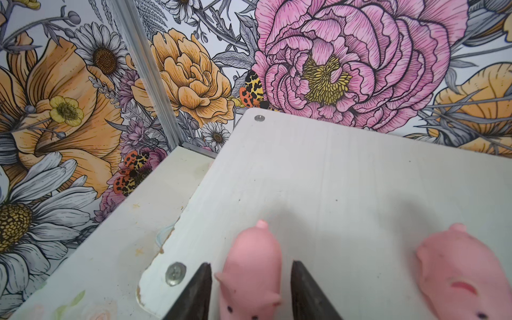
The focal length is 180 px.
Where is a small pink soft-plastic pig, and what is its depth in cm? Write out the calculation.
Position in the image: (249, 277)
Edges: (223, 270), (281, 270)
Size in pixels = 281 - 223 = 58 px
Real size: about 2.9 cm
Depth = focal length * real size / size in pixels = 180 * 2.9 / 58 = 9.0 cm
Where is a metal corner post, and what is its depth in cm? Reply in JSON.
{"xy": [137, 48], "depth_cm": 48.5}
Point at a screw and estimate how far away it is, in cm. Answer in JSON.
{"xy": [176, 270], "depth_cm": 10.9}
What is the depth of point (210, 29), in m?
0.398
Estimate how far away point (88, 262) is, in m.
0.440
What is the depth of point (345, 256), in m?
0.113
